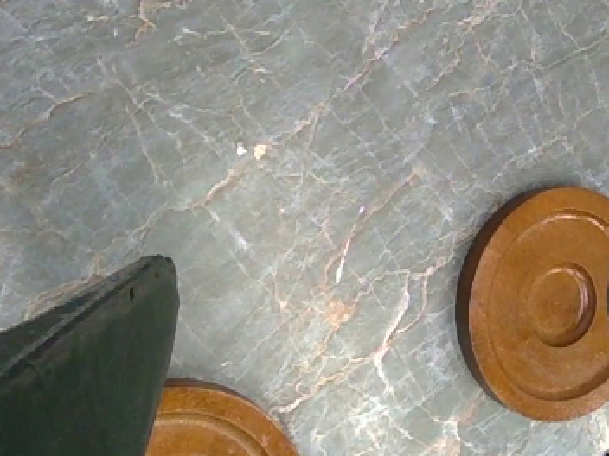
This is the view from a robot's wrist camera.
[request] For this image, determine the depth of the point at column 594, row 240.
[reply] 343mm
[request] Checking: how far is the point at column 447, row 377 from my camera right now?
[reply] 331mm
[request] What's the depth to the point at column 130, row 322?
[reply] 128mm
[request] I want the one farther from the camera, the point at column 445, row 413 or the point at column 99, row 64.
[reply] the point at column 445, row 413
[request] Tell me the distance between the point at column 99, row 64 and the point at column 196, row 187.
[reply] 56mm
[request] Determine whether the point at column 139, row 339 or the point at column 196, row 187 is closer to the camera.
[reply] the point at column 139, row 339
